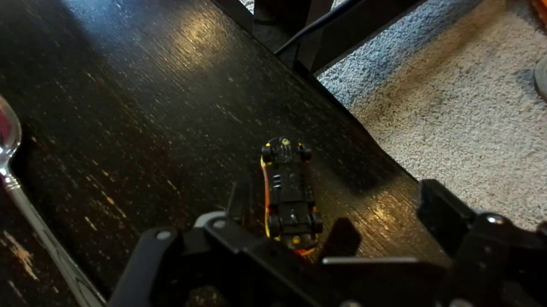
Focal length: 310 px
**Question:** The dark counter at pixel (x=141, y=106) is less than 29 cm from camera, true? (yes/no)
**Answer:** yes

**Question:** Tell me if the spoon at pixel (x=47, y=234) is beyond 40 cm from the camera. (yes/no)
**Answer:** no

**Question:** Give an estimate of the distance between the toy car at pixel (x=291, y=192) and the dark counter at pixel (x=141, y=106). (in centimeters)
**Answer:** 11.7 cm

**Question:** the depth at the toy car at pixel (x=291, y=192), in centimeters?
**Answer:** 18.1 cm

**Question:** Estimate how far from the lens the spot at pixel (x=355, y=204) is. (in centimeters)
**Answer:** 20.4 cm

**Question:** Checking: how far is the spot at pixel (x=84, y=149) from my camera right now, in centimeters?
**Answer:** 19.6 cm

